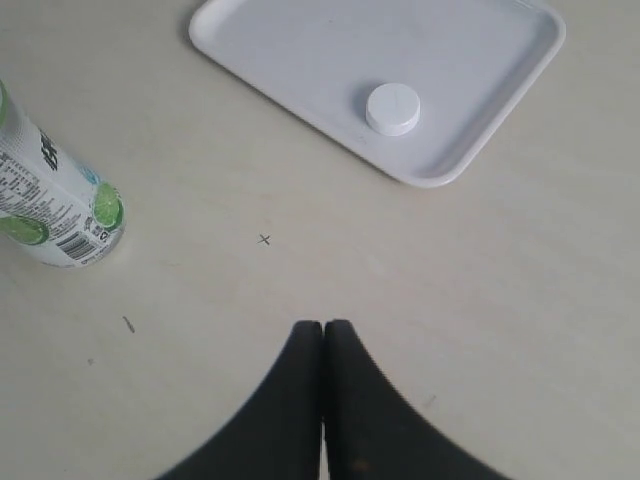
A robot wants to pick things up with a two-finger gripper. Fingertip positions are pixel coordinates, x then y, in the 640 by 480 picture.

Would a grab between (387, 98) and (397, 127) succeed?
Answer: No

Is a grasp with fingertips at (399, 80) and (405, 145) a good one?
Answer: Yes

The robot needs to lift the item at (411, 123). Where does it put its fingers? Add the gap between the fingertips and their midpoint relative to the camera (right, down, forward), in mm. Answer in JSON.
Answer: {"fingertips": [[351, 111], [434, 113]], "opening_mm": 61, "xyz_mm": [55, -81, 370]}

